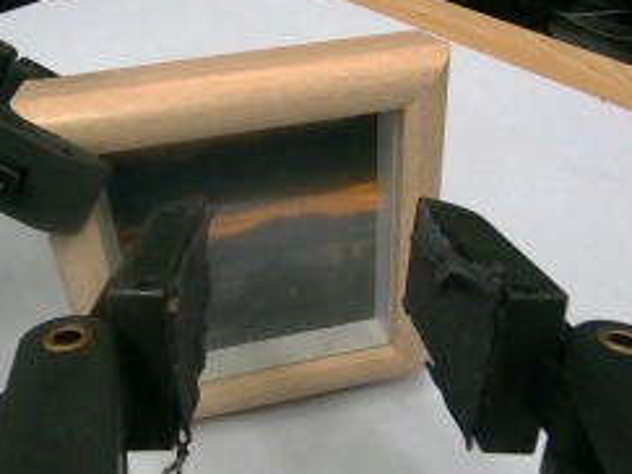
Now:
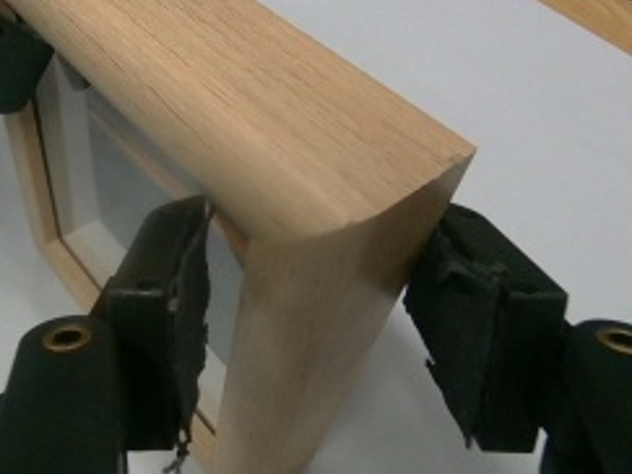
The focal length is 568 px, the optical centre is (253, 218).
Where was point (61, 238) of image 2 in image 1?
hidden
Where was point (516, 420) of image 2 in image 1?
on the gripper
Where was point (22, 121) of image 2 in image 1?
moved
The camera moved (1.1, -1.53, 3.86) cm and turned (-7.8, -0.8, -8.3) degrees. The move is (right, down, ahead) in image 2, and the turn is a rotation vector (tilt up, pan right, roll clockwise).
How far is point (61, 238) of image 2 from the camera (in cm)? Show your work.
Same point in image 1: hidden, so can't triangulate
Depth ≈ 19.2 cm
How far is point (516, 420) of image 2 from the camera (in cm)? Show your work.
Same point in image 1: it moves with the camera, so can't triangulate
Depth ≈ 7.6 cm
